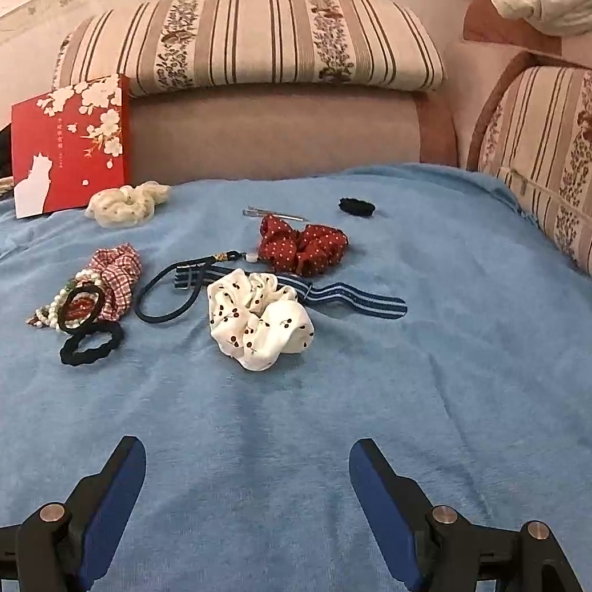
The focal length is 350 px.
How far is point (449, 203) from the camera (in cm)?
43.9
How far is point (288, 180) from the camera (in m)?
0.541
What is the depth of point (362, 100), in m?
0.495
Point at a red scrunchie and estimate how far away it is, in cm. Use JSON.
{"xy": [305, 253], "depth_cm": 32.3}
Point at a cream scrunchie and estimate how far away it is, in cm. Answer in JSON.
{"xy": [257, 319], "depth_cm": 24.2}
